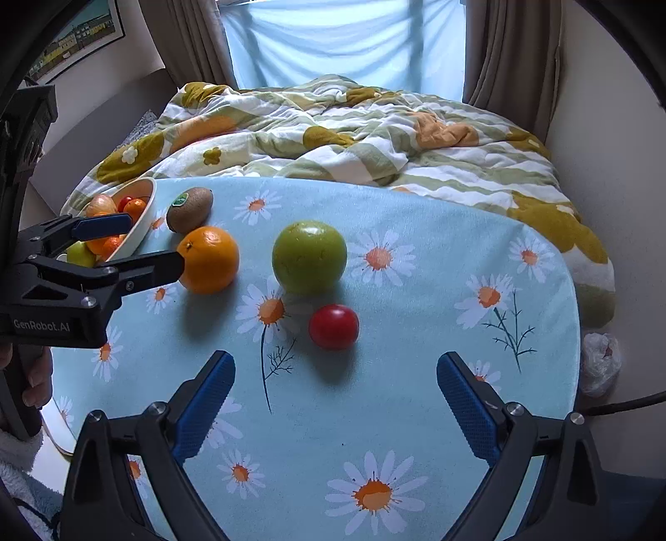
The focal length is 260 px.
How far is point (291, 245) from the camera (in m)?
0.17
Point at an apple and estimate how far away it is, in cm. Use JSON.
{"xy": [309, 257], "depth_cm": 16.4}
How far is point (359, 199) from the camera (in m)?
0.25
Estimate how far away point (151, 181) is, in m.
0.28
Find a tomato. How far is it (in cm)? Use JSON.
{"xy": [334, 327], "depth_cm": 16.0}
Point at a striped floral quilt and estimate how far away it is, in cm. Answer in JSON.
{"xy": [354, 133], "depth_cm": 68.8}
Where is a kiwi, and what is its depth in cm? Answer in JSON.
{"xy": [190, 209], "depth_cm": 23.7}
